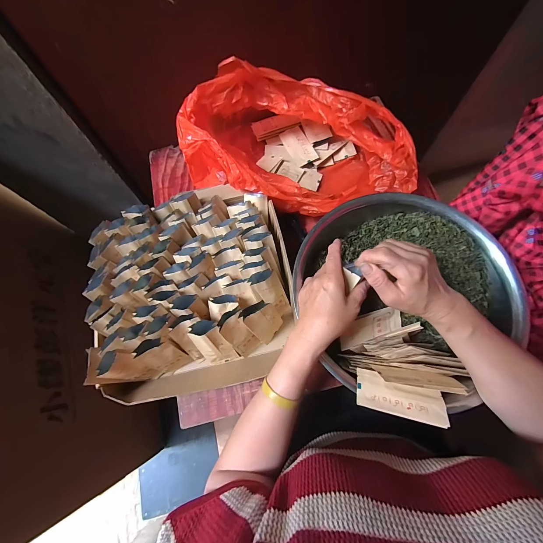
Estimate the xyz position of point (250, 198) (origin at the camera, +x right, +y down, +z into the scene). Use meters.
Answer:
(-0.039, -0.138, 0.489)

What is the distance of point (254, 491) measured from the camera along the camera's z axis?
0.287 meters

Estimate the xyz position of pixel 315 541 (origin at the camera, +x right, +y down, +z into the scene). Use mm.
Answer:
(35, 212, 203)

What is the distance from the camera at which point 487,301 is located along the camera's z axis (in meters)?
0.413

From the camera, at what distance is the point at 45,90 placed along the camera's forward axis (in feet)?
1.529

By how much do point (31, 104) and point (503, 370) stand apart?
0.848m

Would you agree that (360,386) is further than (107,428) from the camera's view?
No

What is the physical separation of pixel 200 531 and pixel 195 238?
39.0 centimetres

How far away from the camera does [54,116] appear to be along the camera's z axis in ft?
1.656

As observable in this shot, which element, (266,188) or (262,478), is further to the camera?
(266,188)

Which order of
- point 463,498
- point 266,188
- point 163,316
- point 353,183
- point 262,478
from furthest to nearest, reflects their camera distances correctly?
point 353,183, point 266,188, point 163,316, point 262,478, point 463,498

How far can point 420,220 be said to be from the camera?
1.472 feet

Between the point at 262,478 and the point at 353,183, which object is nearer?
the point at 262,478

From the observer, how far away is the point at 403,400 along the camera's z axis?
1.110ft

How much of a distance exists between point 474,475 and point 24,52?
839 millimetres

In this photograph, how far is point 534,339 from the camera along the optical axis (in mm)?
468

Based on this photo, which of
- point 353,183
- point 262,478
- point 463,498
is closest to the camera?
point 463,498

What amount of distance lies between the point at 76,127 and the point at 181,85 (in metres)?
0.277

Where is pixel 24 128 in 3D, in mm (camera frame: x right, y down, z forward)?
(-489, -284, 511)

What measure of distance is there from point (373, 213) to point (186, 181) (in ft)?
1.394

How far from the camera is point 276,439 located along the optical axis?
1.086ft

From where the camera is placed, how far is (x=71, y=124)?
0.528 m

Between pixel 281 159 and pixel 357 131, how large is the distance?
0.566ft
